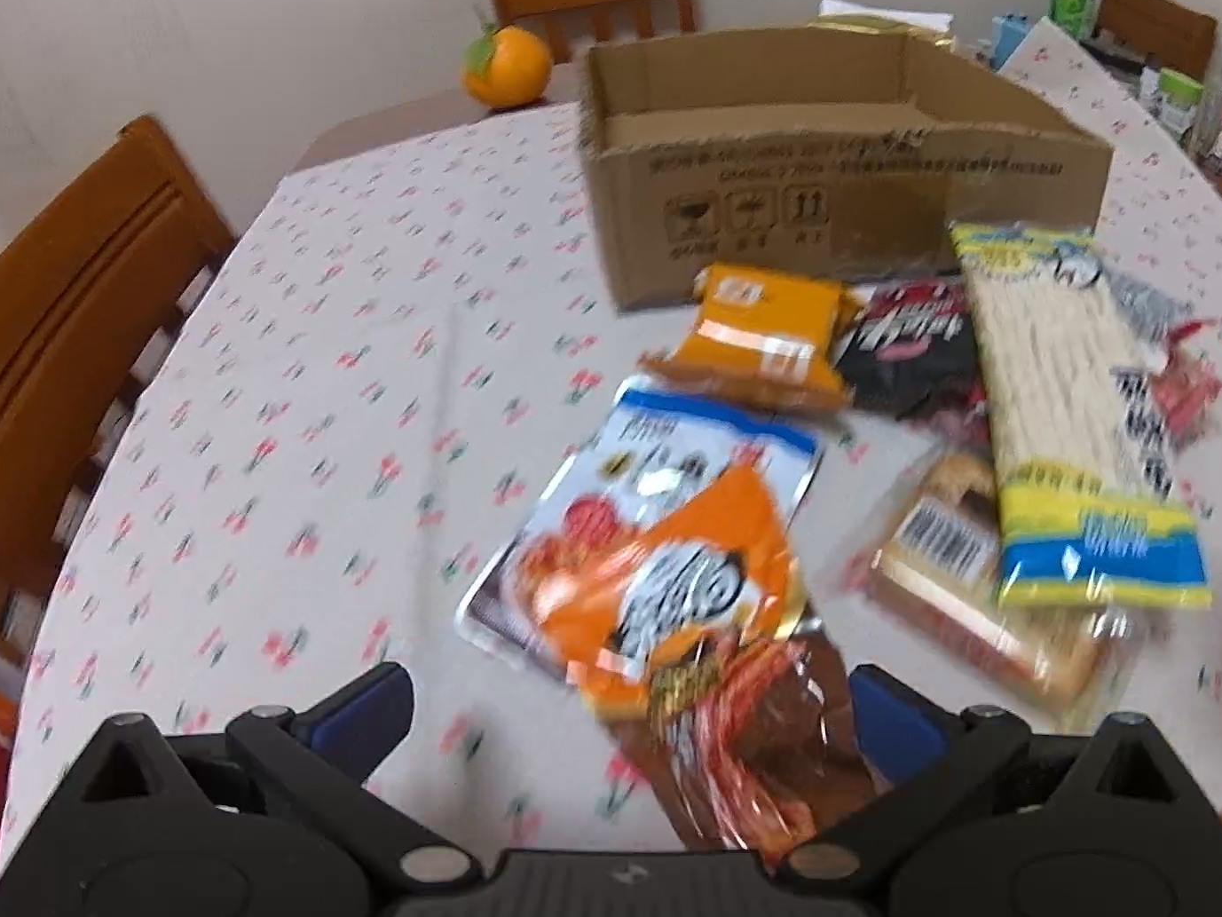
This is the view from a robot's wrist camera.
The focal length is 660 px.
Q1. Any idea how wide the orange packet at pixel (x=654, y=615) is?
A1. 70mm

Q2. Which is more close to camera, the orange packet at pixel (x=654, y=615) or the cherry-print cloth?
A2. The orange packet

